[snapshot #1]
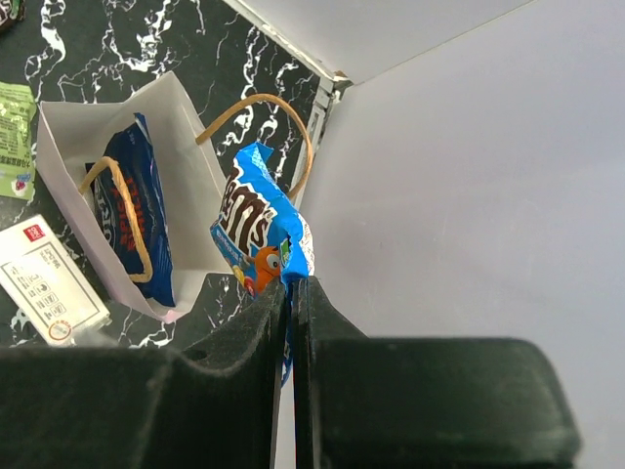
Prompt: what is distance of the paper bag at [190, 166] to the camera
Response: Its depth is about 27.9 cm.

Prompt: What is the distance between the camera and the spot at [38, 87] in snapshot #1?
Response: The depth is 37.3 cm.

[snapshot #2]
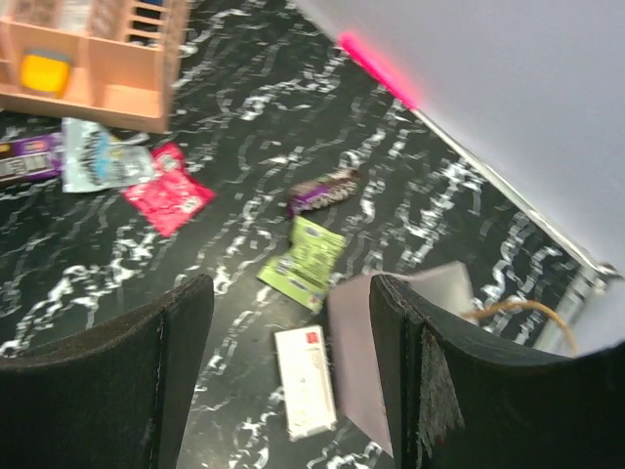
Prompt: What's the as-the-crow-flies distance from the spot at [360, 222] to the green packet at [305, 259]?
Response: Somewhere around 10.5 cm.

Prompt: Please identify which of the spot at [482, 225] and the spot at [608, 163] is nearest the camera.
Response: The spot at [608, 163] is nearer the lens.

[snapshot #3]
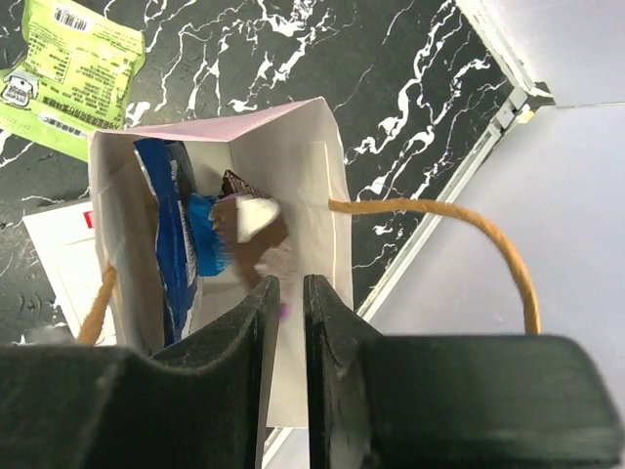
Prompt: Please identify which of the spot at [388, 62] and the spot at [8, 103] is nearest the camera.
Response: The spot at [8, 103] is nearer.

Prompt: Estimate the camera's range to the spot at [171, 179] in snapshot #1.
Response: 29.0 cm or so.

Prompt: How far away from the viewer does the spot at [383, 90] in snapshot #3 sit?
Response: Looks like 37.9 cm.

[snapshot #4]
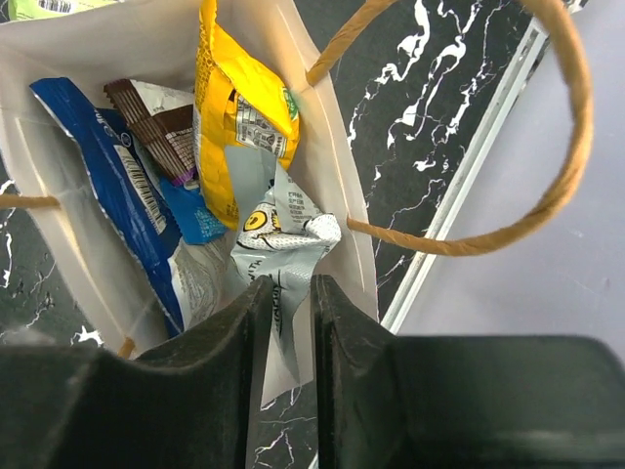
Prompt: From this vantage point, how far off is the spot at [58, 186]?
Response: I'd say 13.0 cm.

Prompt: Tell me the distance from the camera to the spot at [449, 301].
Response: I'd say 39.4 cm.

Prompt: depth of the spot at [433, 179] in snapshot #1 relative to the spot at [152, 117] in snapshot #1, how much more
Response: It's 16.1 cm farther away.

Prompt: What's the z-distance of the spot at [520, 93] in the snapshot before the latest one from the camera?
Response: 46.2 cm from the camera.

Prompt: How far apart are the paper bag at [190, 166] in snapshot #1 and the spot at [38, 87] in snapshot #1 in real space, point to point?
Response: Estimated: 22.6 cm.

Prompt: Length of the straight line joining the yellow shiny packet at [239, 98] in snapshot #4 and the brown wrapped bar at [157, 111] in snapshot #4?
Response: About 8.7 cm, straight-line.

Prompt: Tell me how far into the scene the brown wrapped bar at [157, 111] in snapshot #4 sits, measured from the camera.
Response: 21.4 cm or so.

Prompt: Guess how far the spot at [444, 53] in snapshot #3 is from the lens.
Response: Looks like 39.7 cm.

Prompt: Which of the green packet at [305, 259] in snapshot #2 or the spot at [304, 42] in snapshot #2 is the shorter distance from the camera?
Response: Going with the green packet at [305, 259] in snapshot #2.

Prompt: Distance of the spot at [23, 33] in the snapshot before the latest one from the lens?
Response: That's 24.7 cm.

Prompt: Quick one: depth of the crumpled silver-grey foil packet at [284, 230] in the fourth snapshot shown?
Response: Close to 16.1 cm.

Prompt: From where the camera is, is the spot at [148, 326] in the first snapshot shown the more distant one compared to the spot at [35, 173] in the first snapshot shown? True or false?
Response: true

